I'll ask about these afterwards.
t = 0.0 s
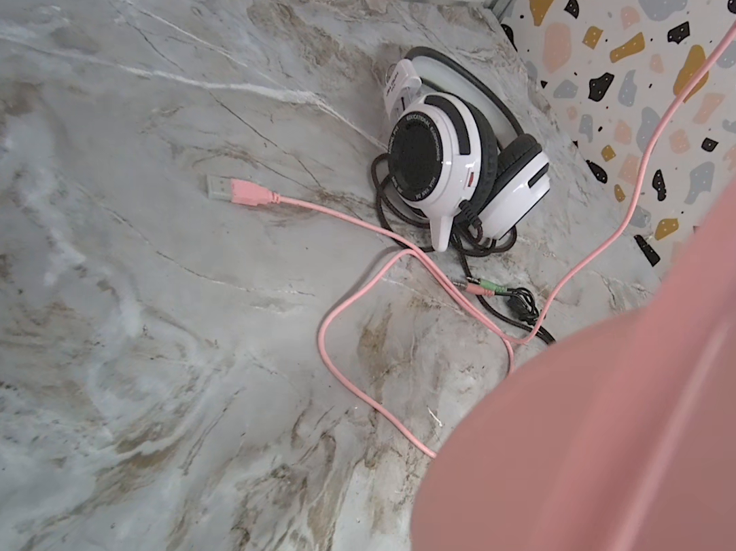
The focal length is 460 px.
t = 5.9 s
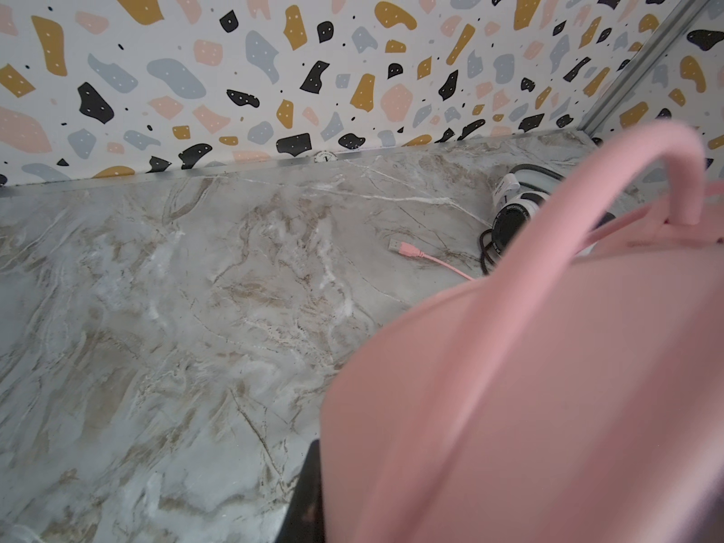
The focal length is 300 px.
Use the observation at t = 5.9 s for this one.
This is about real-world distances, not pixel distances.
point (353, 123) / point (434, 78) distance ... 14.1 centimeters
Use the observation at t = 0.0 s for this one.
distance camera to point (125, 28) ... 39.6 centimeters
